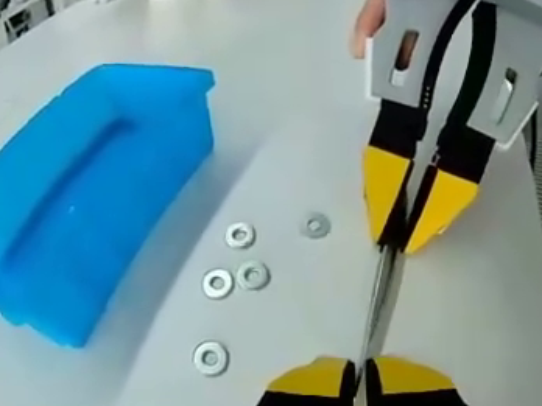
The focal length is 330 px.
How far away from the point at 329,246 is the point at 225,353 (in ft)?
0.239

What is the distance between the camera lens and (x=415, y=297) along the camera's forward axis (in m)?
0.136

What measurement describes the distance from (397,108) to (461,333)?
10.6 cm

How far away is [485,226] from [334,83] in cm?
17.6

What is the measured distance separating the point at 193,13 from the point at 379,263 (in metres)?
0.485

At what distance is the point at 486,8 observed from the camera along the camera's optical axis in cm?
10.3

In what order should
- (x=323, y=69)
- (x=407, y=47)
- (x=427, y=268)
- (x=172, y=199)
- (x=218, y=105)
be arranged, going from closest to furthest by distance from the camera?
1. (x=407, y=47)
2. (x=427, y=268)
3. (x=172, y=199)
4. (x=218, y=105)
5. (x=323, y=69)

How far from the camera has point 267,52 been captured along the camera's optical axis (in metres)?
0.321

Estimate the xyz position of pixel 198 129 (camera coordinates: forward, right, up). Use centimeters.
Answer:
(19.2, -4.5, 4.3)

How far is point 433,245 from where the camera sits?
154mm

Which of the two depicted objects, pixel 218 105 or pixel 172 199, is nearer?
pixel 172 199

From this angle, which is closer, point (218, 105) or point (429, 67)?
point (429, 67)

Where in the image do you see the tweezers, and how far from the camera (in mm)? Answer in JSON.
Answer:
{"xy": [382, 304], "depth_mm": 136}

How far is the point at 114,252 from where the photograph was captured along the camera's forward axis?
14.9 cm

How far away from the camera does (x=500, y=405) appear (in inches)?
3.71

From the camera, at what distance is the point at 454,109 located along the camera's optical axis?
131 mm

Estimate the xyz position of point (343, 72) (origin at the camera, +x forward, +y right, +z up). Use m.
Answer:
(0.282, 0.062, 0.122)

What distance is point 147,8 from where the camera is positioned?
52.6 cm
